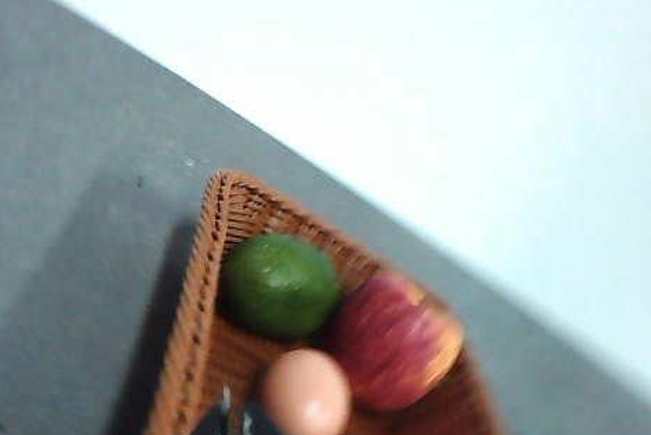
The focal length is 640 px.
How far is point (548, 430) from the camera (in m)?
0.557
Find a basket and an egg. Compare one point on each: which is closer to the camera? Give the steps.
Basket: at (194, 340), depth ~ 24.9 cm
Egg: at (306, 397), depth ~ 30.0 cm
Compare the depths: 24.9 < 30.0
Closer: basket
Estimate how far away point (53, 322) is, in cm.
30.6
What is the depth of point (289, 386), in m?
0.305
